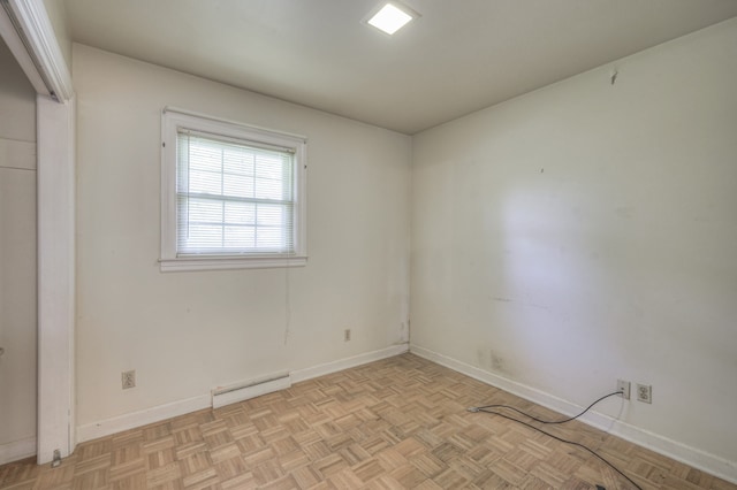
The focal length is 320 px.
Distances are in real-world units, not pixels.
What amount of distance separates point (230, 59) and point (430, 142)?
7.07 feet

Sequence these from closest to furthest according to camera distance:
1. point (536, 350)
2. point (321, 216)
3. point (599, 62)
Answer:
point (599, 62), point (536, 350), point (321, 216)

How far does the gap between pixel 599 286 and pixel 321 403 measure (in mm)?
2275

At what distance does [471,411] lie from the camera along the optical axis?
2465 mm

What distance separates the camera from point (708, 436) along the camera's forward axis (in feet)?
6.03

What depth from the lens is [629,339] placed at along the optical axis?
2127 mm

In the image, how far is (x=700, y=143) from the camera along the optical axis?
188cm

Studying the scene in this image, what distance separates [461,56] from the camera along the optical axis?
7.06 feet

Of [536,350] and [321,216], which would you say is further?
[321,216]

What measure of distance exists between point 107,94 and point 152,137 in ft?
1.12

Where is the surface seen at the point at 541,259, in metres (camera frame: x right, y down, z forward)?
(1.42, 0.12, 2.59)

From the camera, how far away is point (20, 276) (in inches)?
72.4

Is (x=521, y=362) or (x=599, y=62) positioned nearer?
(x=599, y=62)

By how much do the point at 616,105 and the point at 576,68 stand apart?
389 mm

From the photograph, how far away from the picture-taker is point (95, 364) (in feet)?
6.83

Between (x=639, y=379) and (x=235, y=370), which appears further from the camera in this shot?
(x=235, y=370)

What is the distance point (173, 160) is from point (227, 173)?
378mm

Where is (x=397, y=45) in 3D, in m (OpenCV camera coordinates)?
(0.19, -1.27, 2.02)

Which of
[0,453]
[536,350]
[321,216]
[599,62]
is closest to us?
[0,453]

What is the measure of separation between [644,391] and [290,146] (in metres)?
3.21

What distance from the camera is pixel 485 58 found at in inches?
85.2

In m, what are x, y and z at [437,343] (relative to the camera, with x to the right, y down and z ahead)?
(0.75, 1.08, 3.48)

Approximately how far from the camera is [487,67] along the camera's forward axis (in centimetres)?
228
